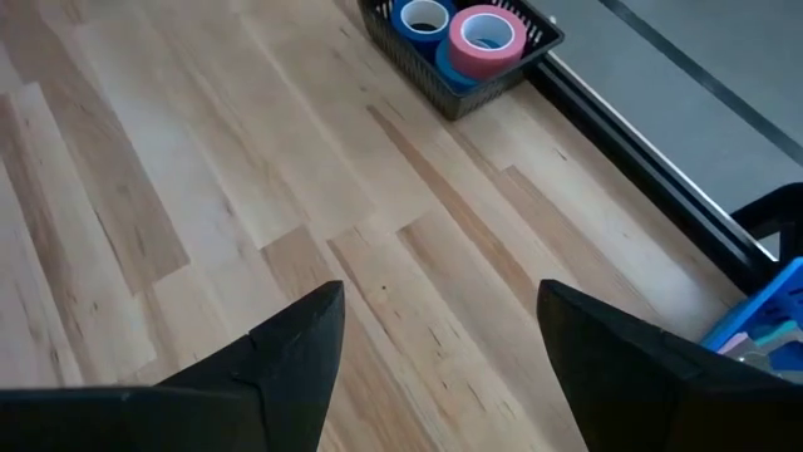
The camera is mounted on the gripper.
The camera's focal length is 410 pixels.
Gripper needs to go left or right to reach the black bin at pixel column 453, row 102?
right

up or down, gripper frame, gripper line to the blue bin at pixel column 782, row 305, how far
3.4 in down

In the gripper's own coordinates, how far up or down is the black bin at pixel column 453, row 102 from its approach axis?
1.4 in up

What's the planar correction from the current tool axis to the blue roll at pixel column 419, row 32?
0.1 in left, 3.5 in up

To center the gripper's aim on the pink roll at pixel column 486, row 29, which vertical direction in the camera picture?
up

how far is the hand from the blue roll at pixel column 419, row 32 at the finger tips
12.0 in

